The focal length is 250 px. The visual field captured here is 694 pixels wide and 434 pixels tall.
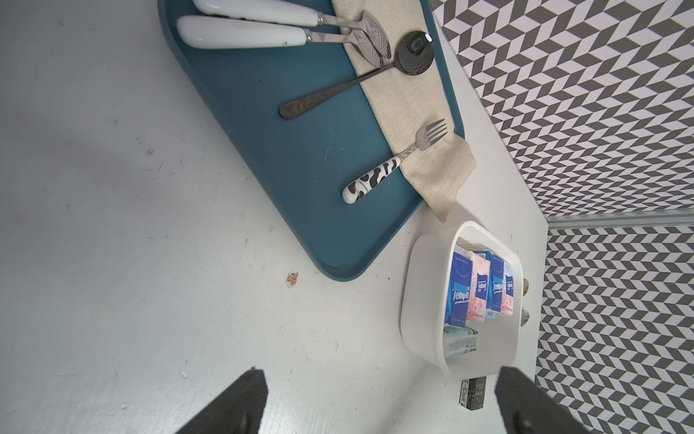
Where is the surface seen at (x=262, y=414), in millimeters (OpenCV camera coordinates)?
(-33, 72, 96)

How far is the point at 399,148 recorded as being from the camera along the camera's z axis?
0.950 ft

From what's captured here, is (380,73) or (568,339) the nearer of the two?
(380,73)

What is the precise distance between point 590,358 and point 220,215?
0.953 meters

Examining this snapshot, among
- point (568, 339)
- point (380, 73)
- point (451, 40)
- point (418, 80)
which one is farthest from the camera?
point (568, 339)

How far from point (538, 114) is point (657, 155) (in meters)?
0.271

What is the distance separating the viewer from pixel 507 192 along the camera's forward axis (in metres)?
0.553

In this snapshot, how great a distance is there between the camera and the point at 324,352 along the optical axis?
0.231 meters

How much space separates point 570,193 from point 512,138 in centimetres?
29.3

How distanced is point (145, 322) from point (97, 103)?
0.119 m

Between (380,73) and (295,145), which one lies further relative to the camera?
(380,73)

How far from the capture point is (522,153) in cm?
58.0

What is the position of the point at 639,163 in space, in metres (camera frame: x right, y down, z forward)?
(0.646, -0.112, 0.507)

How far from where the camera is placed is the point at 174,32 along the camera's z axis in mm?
168

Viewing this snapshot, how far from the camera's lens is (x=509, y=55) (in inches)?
16.28

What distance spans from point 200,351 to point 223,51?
0.633 feet

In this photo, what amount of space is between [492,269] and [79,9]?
42.7 centimetres

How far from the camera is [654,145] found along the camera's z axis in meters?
0.461

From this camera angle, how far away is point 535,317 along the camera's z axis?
0.665m

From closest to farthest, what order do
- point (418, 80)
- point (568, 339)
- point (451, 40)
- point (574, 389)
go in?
point (418, 80)
point (451, 40)
point (574, 389)
point (568, 339)

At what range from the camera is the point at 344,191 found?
0.238 meters

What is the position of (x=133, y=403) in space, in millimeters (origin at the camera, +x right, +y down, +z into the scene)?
(-124, 102, 149)

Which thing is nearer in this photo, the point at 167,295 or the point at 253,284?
the point at 167,295
